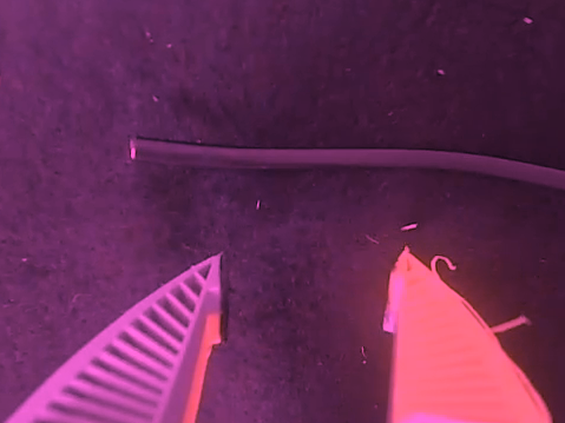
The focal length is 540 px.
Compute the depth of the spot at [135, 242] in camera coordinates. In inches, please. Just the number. 5.5
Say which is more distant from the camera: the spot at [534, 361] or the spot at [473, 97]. spot at [534, 361]
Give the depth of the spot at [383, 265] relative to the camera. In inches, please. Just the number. 5.7
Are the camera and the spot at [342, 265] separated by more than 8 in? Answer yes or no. no
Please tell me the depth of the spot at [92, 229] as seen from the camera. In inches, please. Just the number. 5.5
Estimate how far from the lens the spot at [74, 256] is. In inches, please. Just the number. 5.6
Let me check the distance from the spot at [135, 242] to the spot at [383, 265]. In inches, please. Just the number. 2.6
